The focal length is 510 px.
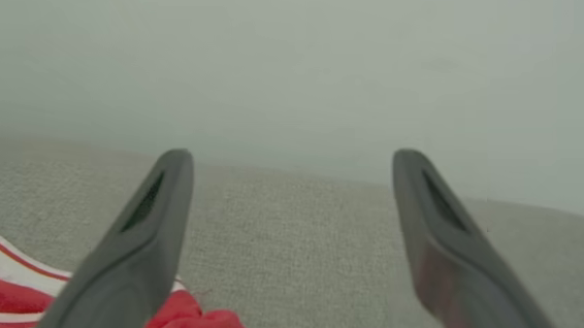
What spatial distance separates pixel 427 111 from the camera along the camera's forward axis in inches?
22.67

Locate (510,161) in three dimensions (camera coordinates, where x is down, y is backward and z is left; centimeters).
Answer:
(-0.4, -59.4, -25.7)

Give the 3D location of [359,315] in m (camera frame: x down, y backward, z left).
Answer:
(0.084, -0.284, -0.037)

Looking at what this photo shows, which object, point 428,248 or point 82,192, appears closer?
point 428,248

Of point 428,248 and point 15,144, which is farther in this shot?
point 15,144

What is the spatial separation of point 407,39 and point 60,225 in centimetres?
39.1

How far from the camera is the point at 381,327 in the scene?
0.912 ft

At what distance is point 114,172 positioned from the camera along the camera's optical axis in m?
0.390

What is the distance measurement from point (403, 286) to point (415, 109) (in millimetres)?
308

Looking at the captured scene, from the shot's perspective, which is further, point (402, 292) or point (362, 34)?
point (362, 34)

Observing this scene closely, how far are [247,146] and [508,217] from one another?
319 mm

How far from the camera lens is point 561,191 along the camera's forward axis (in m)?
0.607

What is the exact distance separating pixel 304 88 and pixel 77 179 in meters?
0.287

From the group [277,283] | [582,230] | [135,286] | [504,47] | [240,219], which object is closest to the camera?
[135,286]

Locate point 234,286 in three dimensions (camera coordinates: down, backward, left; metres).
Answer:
(0.069, -0.290, 0.033)

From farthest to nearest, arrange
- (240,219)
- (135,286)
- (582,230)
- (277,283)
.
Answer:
(582,230), (240,219), (277,283), (135,286)

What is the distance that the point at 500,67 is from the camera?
543 mm

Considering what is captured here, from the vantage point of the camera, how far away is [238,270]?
0.301 m

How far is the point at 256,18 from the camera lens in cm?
54.3

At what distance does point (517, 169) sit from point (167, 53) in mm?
434

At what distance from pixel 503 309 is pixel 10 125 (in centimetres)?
69.5

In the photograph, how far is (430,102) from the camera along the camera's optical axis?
0.571m

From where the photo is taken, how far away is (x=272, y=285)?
295mm
